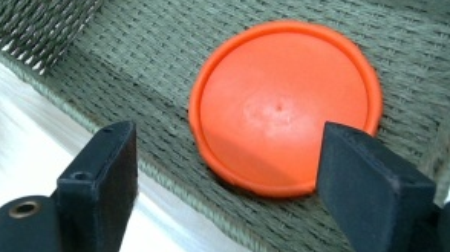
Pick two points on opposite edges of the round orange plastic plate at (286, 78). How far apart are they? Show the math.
Actual span: about 15.0 cm
Opposite edges: (212, 169), (350, 41)
Span in pixels = sqrt((350 - 212)^2 + (169 - 41)^2) = 188 px
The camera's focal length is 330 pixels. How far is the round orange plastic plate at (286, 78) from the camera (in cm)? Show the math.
Depth = focal length * actual span / span in pixels = 330 * 15.0 / 188 = 26.3 cm
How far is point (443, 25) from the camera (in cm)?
26.6
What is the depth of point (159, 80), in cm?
34.3
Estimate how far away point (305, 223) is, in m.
0.247
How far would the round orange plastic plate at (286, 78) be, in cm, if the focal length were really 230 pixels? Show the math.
Depth = focal length * actual span / span in pixels = 230 * 15.0 / 188 = 18.4 cm
